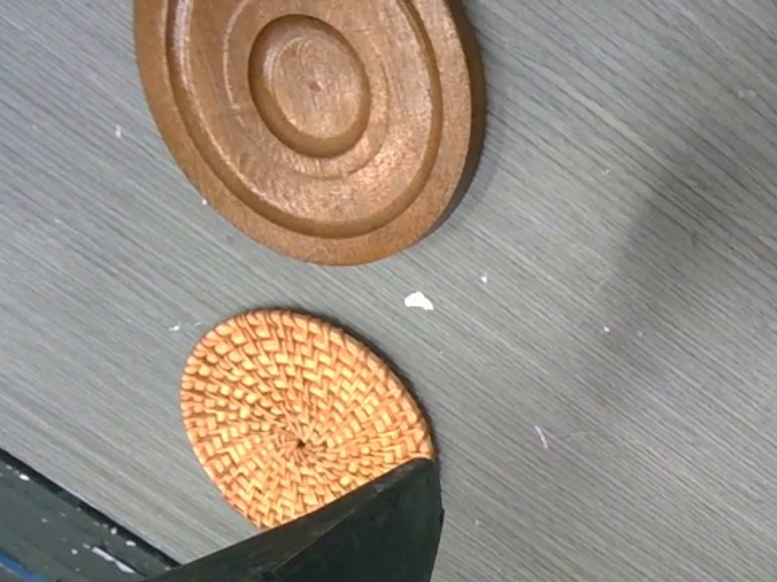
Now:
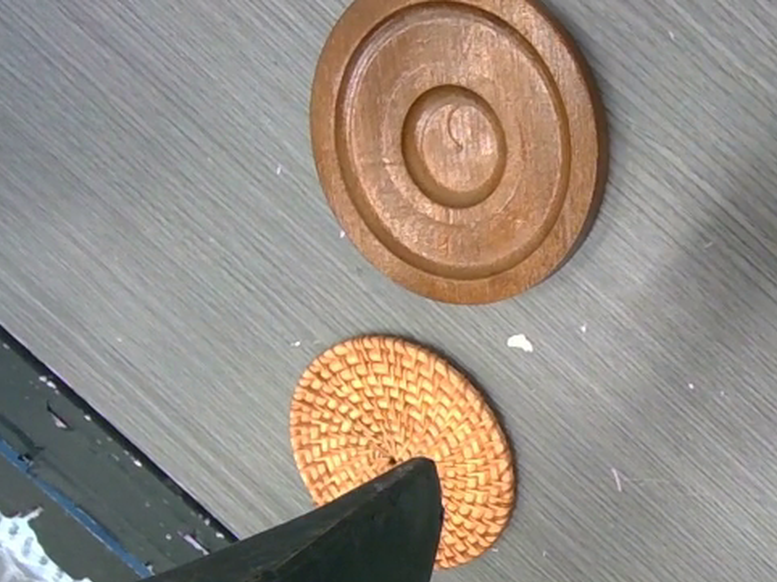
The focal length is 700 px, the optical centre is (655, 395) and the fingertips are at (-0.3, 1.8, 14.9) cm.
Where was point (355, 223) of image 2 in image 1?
[214, 186]
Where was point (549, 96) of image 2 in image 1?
[405, 17]
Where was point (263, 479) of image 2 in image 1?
[166, 479]
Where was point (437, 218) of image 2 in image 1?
[305, 171]
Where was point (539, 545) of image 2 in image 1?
[470, 515]
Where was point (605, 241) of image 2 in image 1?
[493, 179]
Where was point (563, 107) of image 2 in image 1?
[423, 29]
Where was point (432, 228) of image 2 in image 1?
[302, 183]
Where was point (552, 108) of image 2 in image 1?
[411, 31]
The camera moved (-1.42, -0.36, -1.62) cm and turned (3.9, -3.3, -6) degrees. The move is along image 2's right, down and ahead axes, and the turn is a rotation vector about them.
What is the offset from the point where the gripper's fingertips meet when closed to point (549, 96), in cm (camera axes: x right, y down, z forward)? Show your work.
Same point in image 1: (405, 17)
Lens distortion: small
With the camera's turn undone = (405, 17) rotated by (-3.9, 3.3, 6) degrees = (493, 62)
Shift in x = 493 - 549 = -56 px
Pixels from centre = 493 - 655 = -162 px
Depth = (focal length · move right - pixels from centre · move ahead) / shift = (700 · (-1.42) - (-162) · (-1.62)) / (-56) = (-994 - 262.44) / (-56) = -1256.44 / (-56) = 22.4 cm
Right of the camera = (x - centre x) · depth / focal length = (549 - 655) · 22.4 / 700 = -3.4 cm
Down from the camera = (y - centre y) · depth / focal length = (96 - 395) · 22.4 / 700 = -9.6 cm
Offset = (right, down, depth) - fingertips = (-3.4, -9.6, 22.4) - (-0.3, 1.8, 14.9) = (-3.1, -11.4, 7.5) cm
Between the fingers? no
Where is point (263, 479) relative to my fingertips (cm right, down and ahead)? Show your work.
Same point in image 1: (166, 479)
Lens distortion: small
With the camera's turn undone = (166, 479) rotated by (-3.9, 3.3, 6) degrees = (212, 475)
Shift in x = 212 - 263 = -51 px
Pixels from centre = 212 - 655 = -443 px
Depth = (focal length · move right - pixels from centre · move ahead) / shift = (700 · (-1.42) - (-443) · (-1.62)) / (-51) = (-994 - 717.66) / (-51) = -1711.66 / (-51) = 33.6 cm
Right of the camera ≈ -19.0 cm
Down from the camera ≈ 4.1 cm
Offset = (right, down, depth) - fingertips = (-19.0, 4.1, 33.6) - (-0.3, 1.8, 14.9) = (-18.7, 2.3, 18.7) cm
Between the fingers? no
